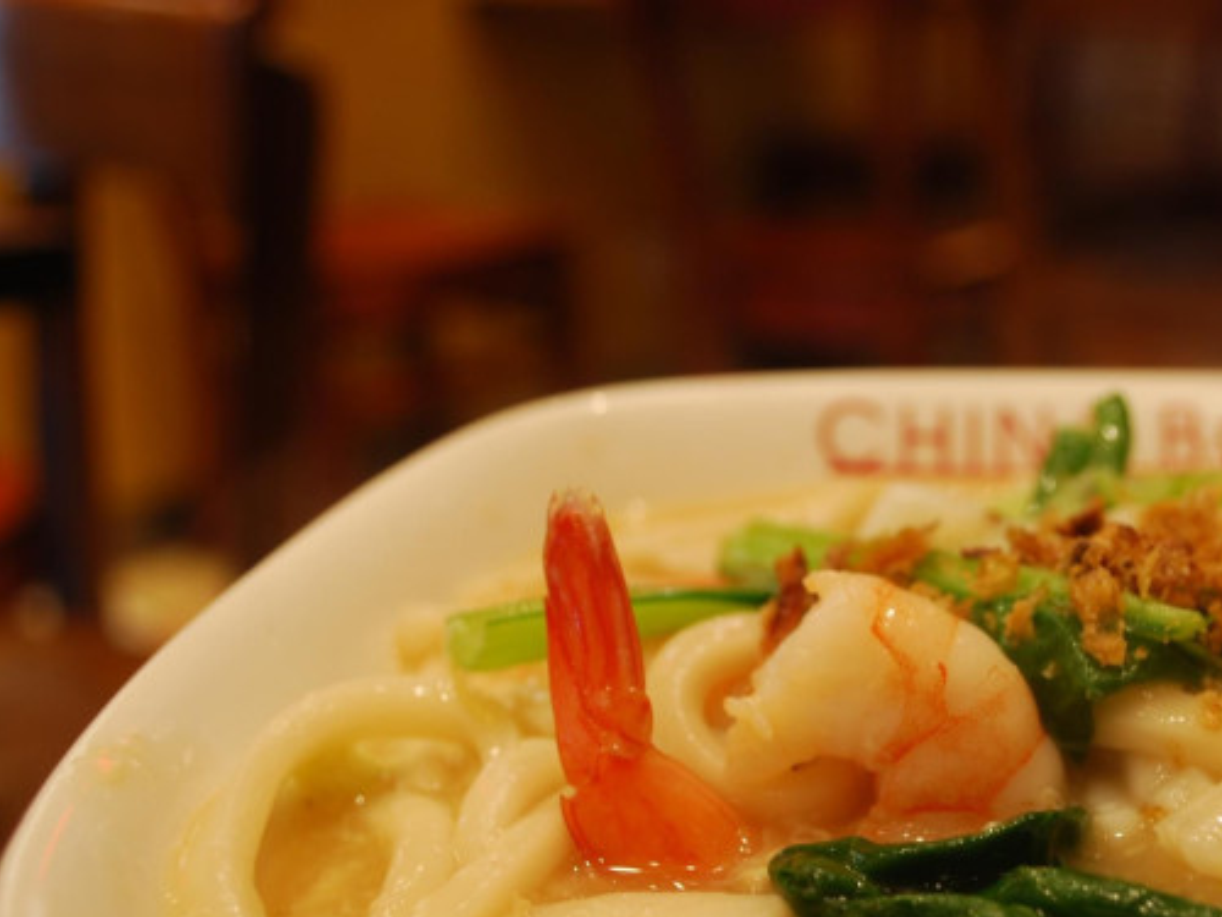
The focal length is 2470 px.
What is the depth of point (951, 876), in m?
0.29
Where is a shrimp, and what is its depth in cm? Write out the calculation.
Position in the image: (617, 720)
Opposite edges: (553, 504), (670, 876)
Apparent size = √((670 - 553)² + (876 - 504)²) = 390 px
True size ≈ 4.6 cm
Depth = focal length × true size / apparent size = 2470 × 4.6 / 390 = 29.1 cm
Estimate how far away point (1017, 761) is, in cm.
30.0
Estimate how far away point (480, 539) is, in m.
0.39
